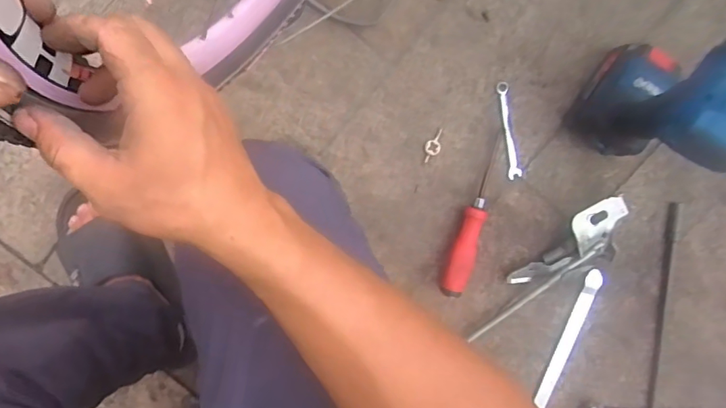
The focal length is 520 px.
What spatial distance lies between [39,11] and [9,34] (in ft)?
0.06

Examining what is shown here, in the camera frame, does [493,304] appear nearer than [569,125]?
No

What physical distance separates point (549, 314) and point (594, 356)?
0.08 meters

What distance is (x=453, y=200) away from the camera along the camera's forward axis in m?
0.63

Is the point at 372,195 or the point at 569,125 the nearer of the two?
the point at 569,125

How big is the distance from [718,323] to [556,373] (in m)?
0.19

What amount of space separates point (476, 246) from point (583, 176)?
0.15 meters

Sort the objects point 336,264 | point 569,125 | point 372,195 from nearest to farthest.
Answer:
point 336,264
point 569,125
point 372,195

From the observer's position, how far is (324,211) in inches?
16.89

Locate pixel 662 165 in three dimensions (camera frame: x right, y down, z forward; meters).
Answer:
(0.344, -0.044, 0.595)

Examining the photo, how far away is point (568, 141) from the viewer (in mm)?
607

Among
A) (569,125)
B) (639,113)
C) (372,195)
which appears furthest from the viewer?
(372,195)

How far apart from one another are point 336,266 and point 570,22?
0.46 meters

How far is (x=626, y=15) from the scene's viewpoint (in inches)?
22.82

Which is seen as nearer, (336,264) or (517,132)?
(336,264)

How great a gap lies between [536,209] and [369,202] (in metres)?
0.20

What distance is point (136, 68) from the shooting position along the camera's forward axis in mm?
238

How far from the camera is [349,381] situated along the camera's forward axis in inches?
10.98

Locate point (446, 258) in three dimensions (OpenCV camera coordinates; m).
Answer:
(0.102, 0.067, 0.635)

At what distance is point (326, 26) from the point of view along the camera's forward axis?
1.966ft

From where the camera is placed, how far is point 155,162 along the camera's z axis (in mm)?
242

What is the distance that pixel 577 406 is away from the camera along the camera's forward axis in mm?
669

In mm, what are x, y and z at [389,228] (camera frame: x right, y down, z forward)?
(33, 30, 639)
